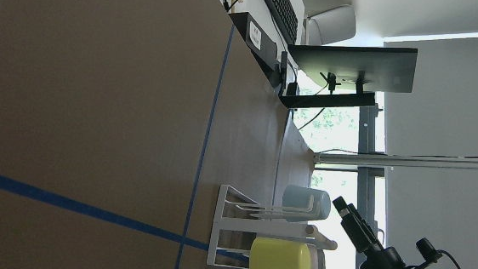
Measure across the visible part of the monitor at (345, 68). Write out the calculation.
Real size ≈ 31.3 cm
Opposite edges: (300, 67), (414, 70)
Size in the image = √((414 − 300)² + (70 − 67)²) = 114 px
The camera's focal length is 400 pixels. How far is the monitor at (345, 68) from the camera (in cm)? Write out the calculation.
Distance = focal length × real size / size in the image = 400 × 31.3 / 114 = 109.8 cm
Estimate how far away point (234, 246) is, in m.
0.744
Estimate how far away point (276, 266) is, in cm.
61.7
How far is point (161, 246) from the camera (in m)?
0.528
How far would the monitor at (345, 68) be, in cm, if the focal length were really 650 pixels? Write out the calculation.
Distance = focal length × real size / size in the image = 650 × 31.3 / 114 = 178.5 cm
